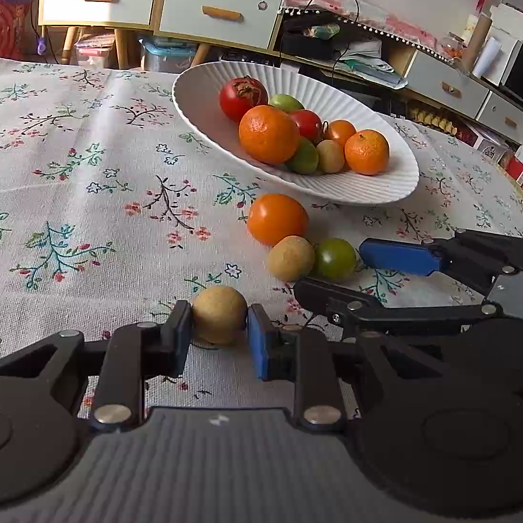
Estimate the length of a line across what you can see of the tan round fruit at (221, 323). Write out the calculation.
True span: about 2.7 cm
Edge pixels: (217, 285), (224, 346)
Apparent span = sqrt((224 - 217)^2 + (346 - 285)^2) = 61 px
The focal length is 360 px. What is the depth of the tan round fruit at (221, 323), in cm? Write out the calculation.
Depth = focal length * true span / apparent span = 360 * 2.7 / 61 = 15.9 cm
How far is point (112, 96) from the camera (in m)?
0.308
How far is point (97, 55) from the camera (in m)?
1.052
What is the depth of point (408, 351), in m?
0.082
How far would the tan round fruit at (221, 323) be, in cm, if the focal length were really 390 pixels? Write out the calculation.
Depth = focal length * true span / apparent span = 390 * 2.7 / 61 = 17.3 cm
